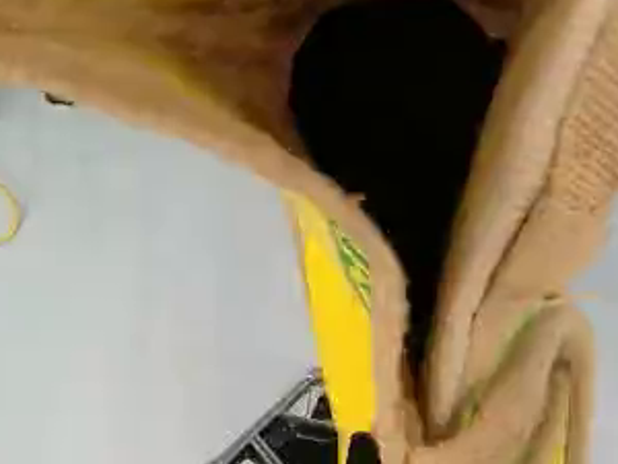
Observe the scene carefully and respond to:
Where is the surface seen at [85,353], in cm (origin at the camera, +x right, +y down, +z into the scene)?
(-54.2, 31.0, 133.4)

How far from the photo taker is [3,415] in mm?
1409

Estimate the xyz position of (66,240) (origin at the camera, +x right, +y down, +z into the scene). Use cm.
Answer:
(-55.6, 3.5, 133.9)

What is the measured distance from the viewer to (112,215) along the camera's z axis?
130.1 centimetres

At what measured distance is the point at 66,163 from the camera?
1332 millimetres

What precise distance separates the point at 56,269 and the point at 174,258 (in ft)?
0.994

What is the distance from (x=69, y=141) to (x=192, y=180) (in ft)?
0.996

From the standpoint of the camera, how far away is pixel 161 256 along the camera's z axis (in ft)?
4.152

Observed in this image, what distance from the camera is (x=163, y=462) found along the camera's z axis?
1278 mm

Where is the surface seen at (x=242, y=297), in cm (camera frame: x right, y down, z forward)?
(-15.1, 15.8, 120.6)

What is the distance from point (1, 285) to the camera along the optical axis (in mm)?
1397

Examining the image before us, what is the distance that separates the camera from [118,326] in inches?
51.38

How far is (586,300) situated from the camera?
3.123 feet

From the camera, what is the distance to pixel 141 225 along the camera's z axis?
1.279 meters
